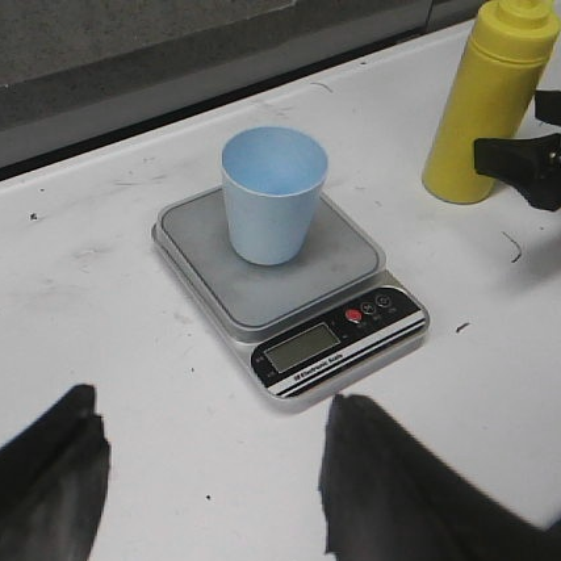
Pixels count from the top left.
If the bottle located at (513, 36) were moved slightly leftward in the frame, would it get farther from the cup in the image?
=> No.
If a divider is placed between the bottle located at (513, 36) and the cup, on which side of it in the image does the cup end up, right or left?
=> Left.
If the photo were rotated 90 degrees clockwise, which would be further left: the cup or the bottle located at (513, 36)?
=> The cup.
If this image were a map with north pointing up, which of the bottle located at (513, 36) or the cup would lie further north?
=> The bottle.
